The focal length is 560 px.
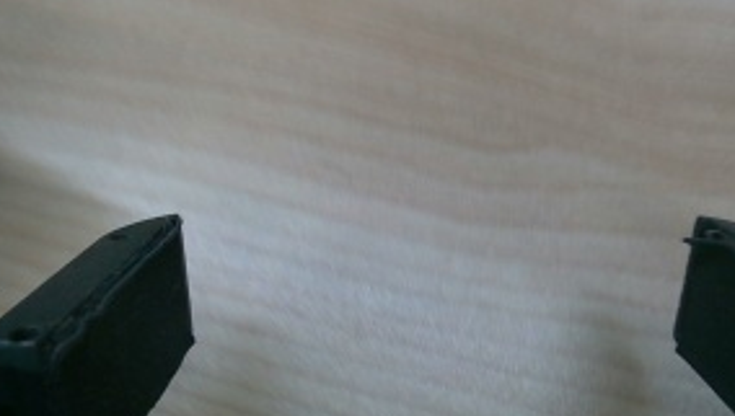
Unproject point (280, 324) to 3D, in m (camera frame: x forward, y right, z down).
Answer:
(0.115, -0.017, 0.024)

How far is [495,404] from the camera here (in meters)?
0.107

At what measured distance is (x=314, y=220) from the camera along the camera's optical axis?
0.404 ft

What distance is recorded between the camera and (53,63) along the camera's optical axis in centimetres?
14.4

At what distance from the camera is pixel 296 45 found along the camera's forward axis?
142 mm

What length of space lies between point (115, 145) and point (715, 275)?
12.4cm

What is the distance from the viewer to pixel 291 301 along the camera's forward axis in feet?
0.382

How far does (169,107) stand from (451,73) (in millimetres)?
69

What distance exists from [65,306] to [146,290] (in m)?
0.013

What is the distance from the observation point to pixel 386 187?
12.5 cm

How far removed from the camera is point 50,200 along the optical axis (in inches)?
5.05

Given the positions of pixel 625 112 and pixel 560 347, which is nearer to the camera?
pixel 560 347

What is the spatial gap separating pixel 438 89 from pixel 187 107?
6.1cm

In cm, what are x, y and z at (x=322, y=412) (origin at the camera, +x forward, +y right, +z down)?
(10.8, -0.9, 3.9)

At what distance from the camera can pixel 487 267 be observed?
117mm

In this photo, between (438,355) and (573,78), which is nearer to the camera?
(438,355)

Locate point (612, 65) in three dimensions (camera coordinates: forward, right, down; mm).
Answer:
(136, 60, -35)

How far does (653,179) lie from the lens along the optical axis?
0.404 ft

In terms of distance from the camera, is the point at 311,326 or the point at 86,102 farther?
the point at 86,102

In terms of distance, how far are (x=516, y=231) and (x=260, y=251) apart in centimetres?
5.5
